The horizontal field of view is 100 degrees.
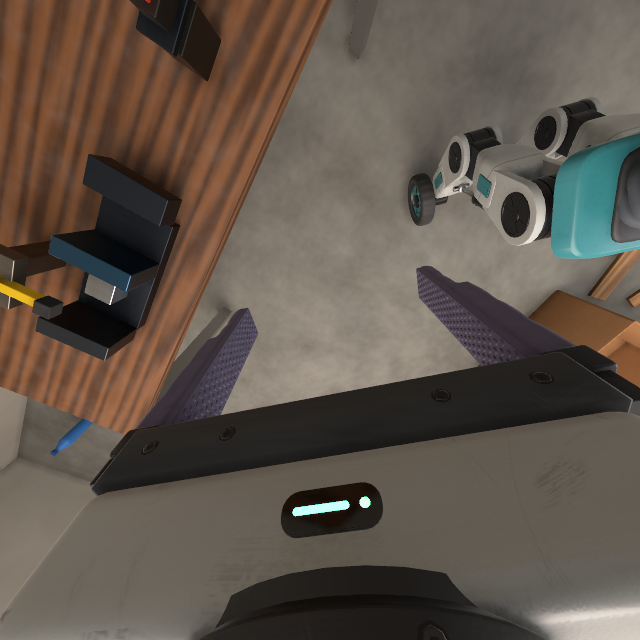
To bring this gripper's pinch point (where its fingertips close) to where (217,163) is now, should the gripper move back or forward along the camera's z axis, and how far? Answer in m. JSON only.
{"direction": "forward", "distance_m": 0.285}

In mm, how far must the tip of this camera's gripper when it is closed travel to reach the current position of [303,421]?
142

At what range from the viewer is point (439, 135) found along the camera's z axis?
115.1 centimetres

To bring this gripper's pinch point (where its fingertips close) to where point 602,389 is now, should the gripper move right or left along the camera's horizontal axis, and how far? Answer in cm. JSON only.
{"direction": "right", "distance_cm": 5.2}

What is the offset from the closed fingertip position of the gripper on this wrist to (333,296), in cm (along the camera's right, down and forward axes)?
(6.4, -11.5, 125.7)

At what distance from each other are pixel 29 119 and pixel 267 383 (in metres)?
1.469

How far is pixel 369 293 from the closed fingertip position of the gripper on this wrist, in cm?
127.9

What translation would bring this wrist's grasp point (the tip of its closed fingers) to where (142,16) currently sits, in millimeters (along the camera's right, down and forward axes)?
(-233, -368, 130)

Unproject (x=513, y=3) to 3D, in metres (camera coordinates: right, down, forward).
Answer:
(0.706, -1.154, 0.980)

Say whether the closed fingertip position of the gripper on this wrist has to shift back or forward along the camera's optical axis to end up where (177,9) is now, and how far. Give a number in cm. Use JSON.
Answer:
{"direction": "forward", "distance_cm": 12.7}

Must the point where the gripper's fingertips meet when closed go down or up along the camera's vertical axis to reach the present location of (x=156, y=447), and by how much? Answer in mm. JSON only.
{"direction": "down", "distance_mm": 50}

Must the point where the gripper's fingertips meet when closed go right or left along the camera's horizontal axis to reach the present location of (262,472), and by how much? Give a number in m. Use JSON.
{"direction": "left", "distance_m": 0.023}

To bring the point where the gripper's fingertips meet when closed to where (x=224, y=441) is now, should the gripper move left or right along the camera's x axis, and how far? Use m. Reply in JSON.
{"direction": "left", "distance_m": 0.036}

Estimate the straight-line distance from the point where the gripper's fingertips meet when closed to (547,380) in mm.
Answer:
153

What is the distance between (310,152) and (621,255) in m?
1.596

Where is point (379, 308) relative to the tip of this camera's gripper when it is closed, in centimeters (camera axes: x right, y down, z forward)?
(32.0, -5.0, 128.2)

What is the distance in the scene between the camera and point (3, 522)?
69.38 inches

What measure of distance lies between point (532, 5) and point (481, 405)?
165.9 centimetres

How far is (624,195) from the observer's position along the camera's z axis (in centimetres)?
48.0

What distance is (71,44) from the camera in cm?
42.7
